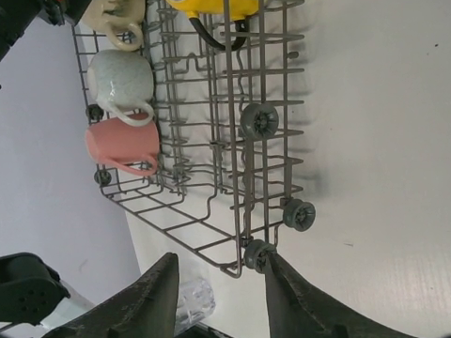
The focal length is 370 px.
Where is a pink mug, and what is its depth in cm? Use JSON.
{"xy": [116, 145], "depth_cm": 59.2}
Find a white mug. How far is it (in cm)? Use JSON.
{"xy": [118, 76], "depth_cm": 55.1}
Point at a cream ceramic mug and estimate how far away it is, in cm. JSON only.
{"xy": [115, 11], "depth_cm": 52.8}
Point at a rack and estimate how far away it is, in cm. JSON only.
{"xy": [221, 193], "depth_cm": 51.2}
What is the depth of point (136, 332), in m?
0.075
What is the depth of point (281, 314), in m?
0.103
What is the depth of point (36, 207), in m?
0.850
